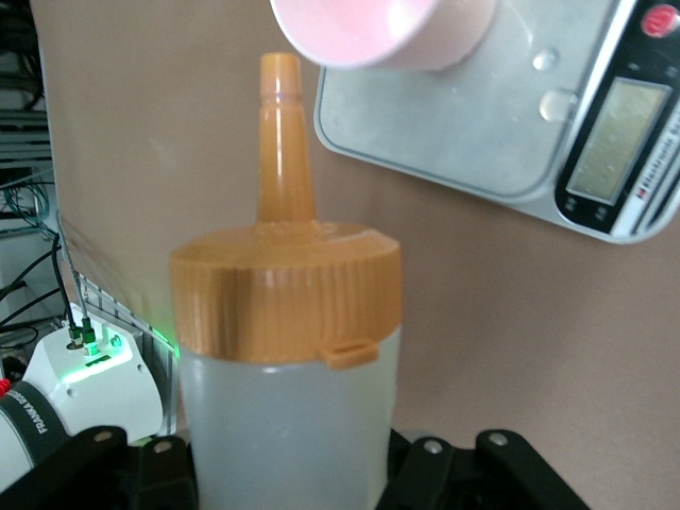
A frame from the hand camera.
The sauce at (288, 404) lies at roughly 77 mm from the camera.
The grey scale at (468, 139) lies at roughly 214 mm from the camera.
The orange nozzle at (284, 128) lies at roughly 92 mm from the camera.
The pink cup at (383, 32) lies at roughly 191 mm from the camera.
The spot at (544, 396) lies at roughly 263 mm from the camera.
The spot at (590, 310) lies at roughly 235 mm from the camera.
